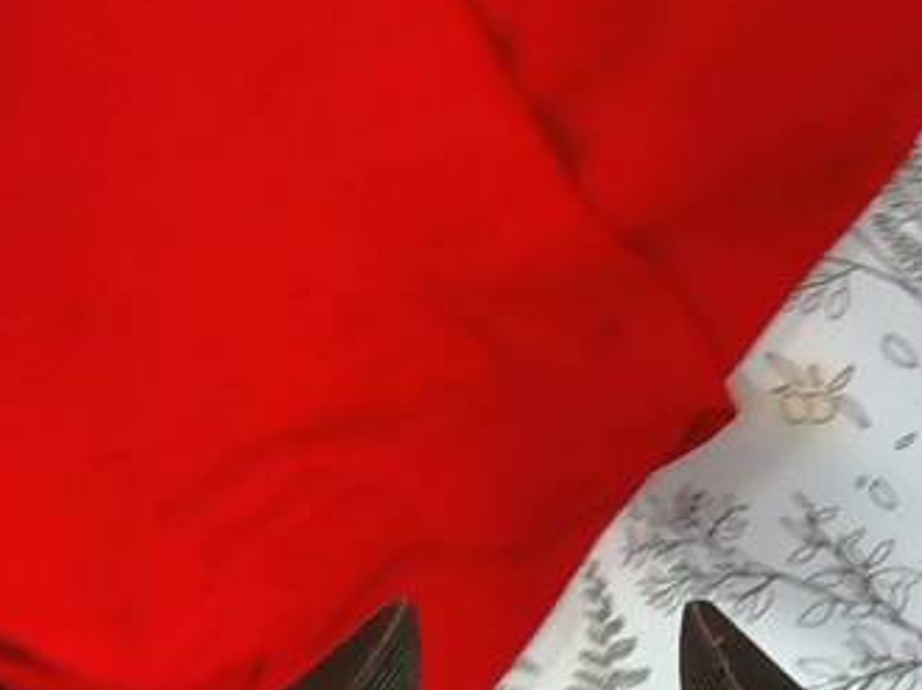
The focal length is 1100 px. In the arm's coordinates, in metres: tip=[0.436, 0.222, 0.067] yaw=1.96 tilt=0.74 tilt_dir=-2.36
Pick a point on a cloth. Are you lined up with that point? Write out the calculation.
Cloth: pixel (241, 227)
Going straight down, the gripper lands at: (646, 535)
Error right in the image ≈ -0.074 m
Error up in the image ≈ 0.055 m
Image right, in the arm's axes = (cos(yaw), sin(yaw)) = (cos(1.96), sin(1.96)) = (-0.379, 0.925)
Image up, in the arm's axes = (-sin(yaw), cos(yaw)) = (-0.925, -0.379)
Move = error right · image right + error up · image up = -0.074 · (-0.379, 0.925) + 0.055 · (-0.925, -0.379) = (-0.023, -0.089) m
Goal = tip + move = (0.436, 0.222) + (-0.023, -0.089) = (0.413, 0.133) m
Distance to move = √((-0.023)² + (-0.089)²) = 0.092 m
Lined up (within 0.02 m)? 0.092 ≥ 0.02, so no
